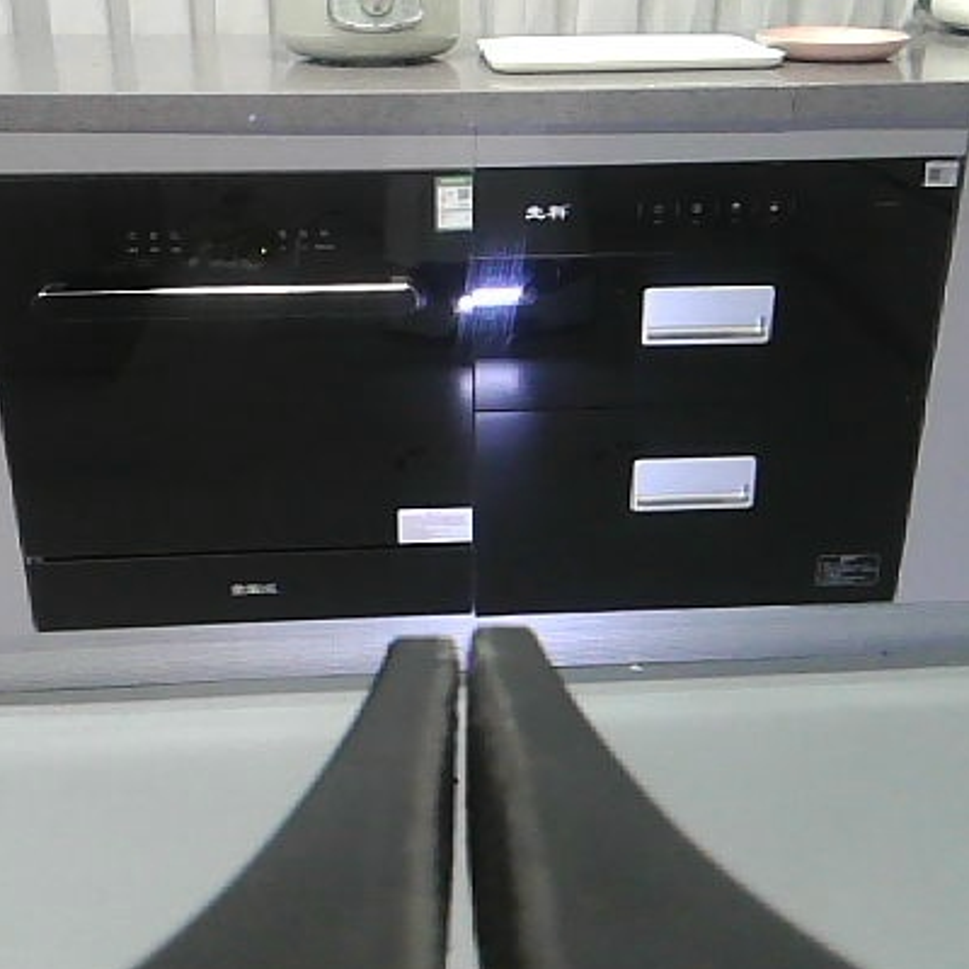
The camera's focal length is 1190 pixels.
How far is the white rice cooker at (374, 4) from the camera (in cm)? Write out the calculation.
True size ≈ 23.8 cm
Endpoints: (274, 4), (459, 4)
Size in the image = 459 − 274 = 185 px
Distance = focal length × true size / size in the image = 1190 × 23.8 / 185 = 153.1 cm
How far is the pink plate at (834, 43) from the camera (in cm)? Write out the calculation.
True size ≈ 17.4 cm
Endpoints: (764, 43), (904, 43)
Size in the image = 904 − 764 = 140 px
Distance = focal length × true size / size in the image = 1190 × 17.4 / 140 = 147.9 cm
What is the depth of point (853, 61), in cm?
153.2
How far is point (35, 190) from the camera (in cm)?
137.6
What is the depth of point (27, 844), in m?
1.401
